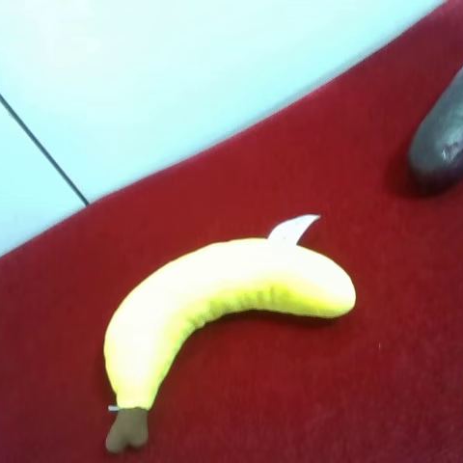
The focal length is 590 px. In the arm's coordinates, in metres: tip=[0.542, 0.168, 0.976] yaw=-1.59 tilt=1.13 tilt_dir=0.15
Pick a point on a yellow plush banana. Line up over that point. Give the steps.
Yellow plush banana: at (220, 289)
Where the gripper would land: below the image
Error right in the image ≈ -0.067 m
Error up in the image ≈ 0.154 m
Image right, in the arm's axes = (cos(yaw), sin(yaw)) = (cos(-1.59), sin(-1.59)) = (-0.019, -1.000)
Image up, in the arm's axes = (-sin(yaw), cos(yaw)) = (1.000, -0.019)
Move = error right × image right + error up × image up = -0.067 × (-0.019, -1.000) + 0.154 × (1.000, -0.019) = (0.155, 0.064) m
Target = tip + move = (0.542, 0.168) + (0.155, 0.064) = (0.697, 0.232) m
Length of the move = √(0.155² + 0.064²) = 0.168 m
Lined up before moving (within 0.02 m)? 0.168 ≥ 0.02, so no
